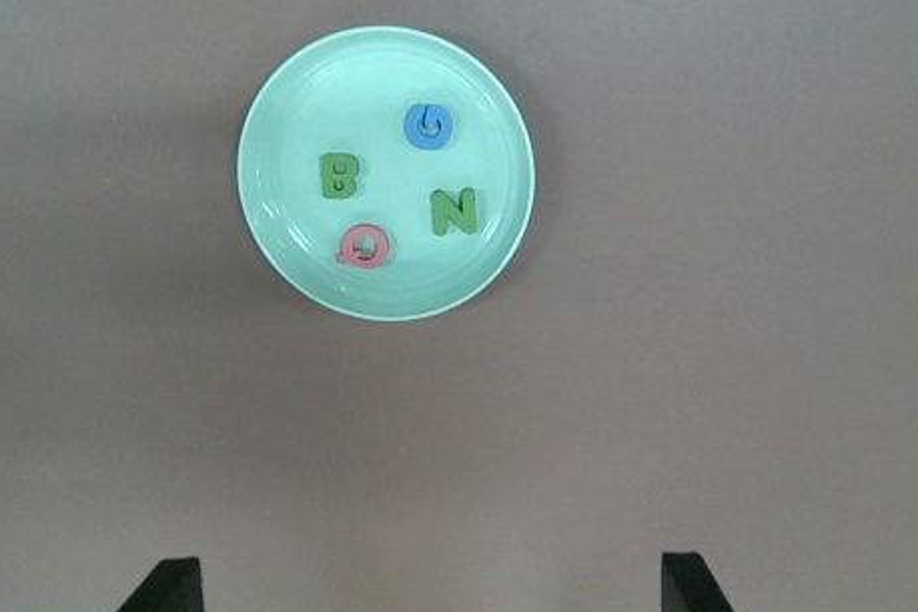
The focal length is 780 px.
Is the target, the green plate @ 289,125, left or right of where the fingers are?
left
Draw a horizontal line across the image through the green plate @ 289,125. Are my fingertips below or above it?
below
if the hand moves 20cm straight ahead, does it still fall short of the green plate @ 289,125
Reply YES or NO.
YES
